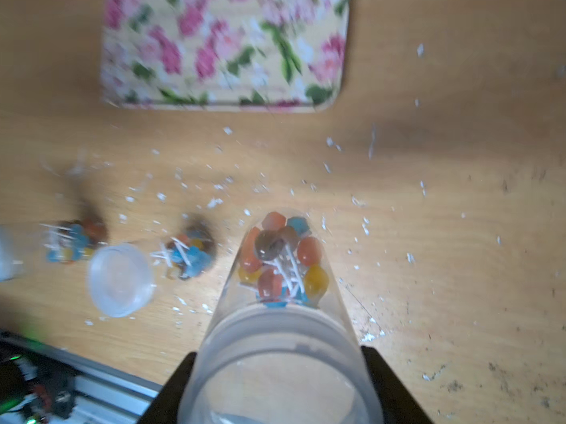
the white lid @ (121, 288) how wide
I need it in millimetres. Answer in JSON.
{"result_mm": 57}
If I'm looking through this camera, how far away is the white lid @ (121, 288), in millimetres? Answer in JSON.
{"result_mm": 221}
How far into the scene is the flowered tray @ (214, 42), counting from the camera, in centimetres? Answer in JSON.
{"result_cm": 30.6}
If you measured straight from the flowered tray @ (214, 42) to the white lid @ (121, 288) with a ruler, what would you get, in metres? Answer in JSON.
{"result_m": 0.261}
